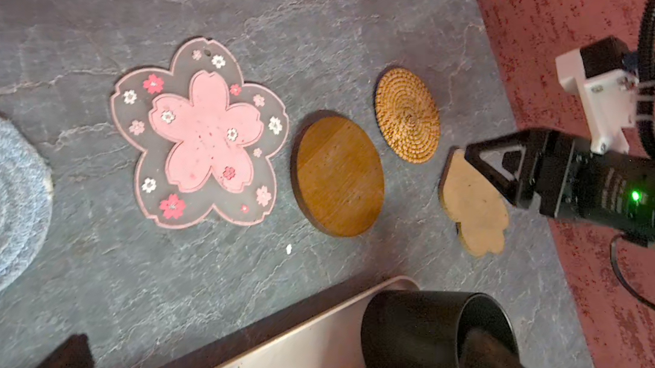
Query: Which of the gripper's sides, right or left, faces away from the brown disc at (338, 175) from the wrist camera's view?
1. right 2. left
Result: 2
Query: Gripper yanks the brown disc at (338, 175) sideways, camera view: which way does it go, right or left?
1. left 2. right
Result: 1
